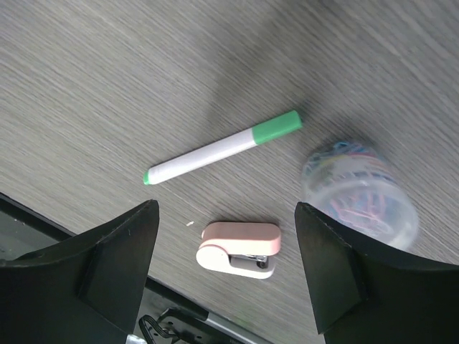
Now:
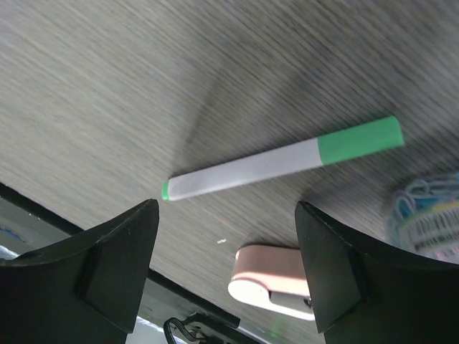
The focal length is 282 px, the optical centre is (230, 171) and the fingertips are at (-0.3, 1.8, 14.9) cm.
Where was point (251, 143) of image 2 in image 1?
[209, 134]
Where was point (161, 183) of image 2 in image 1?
[141, 174]
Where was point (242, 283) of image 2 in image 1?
[207, 250]
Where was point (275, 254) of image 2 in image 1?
[232, 227]
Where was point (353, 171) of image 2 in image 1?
[277, 151]
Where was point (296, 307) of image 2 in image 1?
[251, 268]
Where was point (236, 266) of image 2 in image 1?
[202, 240]
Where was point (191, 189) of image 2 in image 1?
[165, 175]
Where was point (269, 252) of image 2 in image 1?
[227, 226]
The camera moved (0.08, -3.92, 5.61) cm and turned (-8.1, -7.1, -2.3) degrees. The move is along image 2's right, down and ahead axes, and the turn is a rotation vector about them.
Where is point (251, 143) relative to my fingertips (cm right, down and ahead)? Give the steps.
In image 1: (209, 134)
Lens distortion: small
Without the rotation = (209, 134) rotated by (8.1, 7.1, 2.3) degrees = (246, 92)
Disparity in y = 92 - 143 = -51 px
Pixels from centre = 92 - 171 = -79 px
Depth = (focal length · move down - pixels from centre · move ahead) / disparity = (282 · (-3.92) - (-79) · 5.61) / (-51) = (-1105.44 - (-443.19)) / (-51) = -662.25 / (-51) = 13.0 cm
Right of the camera = (x - centre x) · depth / focal length = (251 - 230) · 13.0 / 282 = 1.0 cm
Down from the camera = (y - centre y) · depth / focal length = (143 - 171) · 13.0 / 282 = -1.3 cm
Offset = (right, down, depth) - fingertips = (1.0, -1.3, 13.0) - (-0.3, 1.8, 14.9) = (1.3, -3.1, -1.9) cm
Between the fingers? no
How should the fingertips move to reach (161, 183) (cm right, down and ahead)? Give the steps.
In image 1: (141, 174)
Lens distortion: small
Without the rotation = (141, 174) rotated by (8.1, 7.1, 2.3) degrees = (178, 132)
Disparity in y = 132 - 183 = -51 px
Pixels from centre = 132 - 171 = -39 px
Depth = (focal length · move down - pixels from centre · move ahead) / disparity = (282 · (-3.92) - (-39) · 5.61) / (-51) = (-1105.44 - (-218.79)) / (-51) = -886.65 / (-51) = 17.4 cm
Right of the camera = (x - centre x) · depth / focal length = (161 - 230) · 17.4 / 282 = -4.3 cm
Down from the camera = (y - centre y) · depth / focal length = (183 - 171) · 17.4 / 282 = 0.7 cm
Offset = (right, down, depth) - fingertips = (-4.3, 0.7, 17.4) - (-0.3, 1.8, 14.9) = (-4.0, -1.1, 2.5) cm
Between the fingers? no
